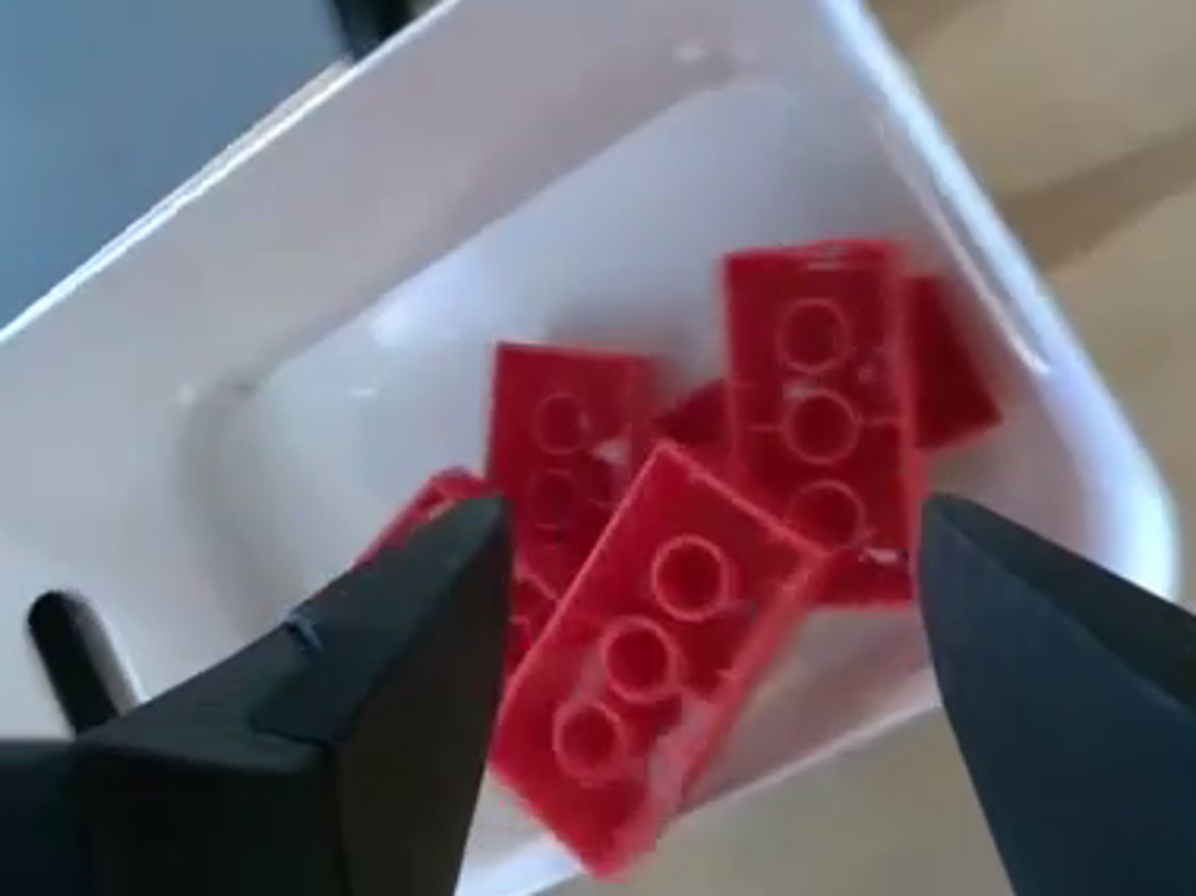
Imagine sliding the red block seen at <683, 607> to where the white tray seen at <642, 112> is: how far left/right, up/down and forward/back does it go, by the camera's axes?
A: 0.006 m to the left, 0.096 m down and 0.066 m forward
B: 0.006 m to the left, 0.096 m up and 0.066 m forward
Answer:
B
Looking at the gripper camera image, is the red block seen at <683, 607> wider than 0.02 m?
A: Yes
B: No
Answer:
A
